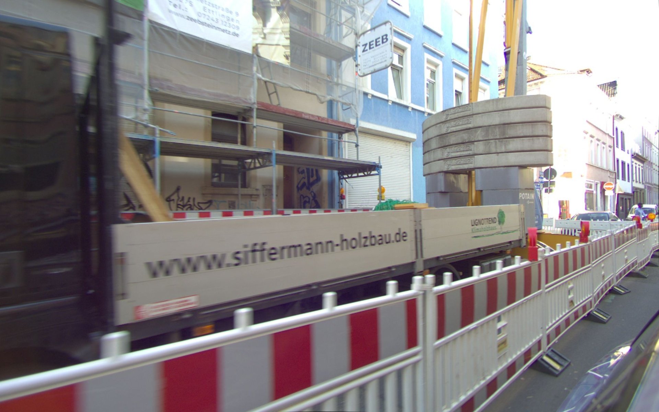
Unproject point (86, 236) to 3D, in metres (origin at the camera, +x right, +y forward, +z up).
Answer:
(-1.32, 1.89, -0.18)

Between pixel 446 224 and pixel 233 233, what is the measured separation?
2878 mm

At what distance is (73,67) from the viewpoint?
1902 millimetres

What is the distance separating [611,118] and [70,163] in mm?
44440

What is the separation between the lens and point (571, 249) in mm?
4062

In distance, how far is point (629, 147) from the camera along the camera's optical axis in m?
39.6

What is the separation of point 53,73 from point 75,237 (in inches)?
34.9

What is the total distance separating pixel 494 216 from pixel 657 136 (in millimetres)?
75894

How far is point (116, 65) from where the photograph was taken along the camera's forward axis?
71.9 inches

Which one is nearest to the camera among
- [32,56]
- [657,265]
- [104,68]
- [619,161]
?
[32,56]

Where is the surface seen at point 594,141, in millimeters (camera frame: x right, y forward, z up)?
(23863, 30163, 5178)

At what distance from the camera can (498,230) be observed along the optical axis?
4687 mm

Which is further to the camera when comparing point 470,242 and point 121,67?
point 470,242

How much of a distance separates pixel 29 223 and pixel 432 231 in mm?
3321

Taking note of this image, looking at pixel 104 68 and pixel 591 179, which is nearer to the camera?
pixel 104 68

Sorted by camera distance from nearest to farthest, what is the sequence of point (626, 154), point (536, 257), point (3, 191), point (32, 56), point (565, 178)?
point (3, 191)
point (32, 56)
point (536, 257)
point (565, 178)
point (626, 154)

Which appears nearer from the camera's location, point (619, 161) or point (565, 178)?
point (565, 178)

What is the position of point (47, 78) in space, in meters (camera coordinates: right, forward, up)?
(-1.51, 1.85, 0.65)

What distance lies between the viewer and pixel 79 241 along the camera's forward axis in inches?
72.1

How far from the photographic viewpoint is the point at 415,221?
11.4 ft

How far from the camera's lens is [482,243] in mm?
4363

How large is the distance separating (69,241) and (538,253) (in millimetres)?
7988

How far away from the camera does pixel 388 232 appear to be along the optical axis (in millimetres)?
3219
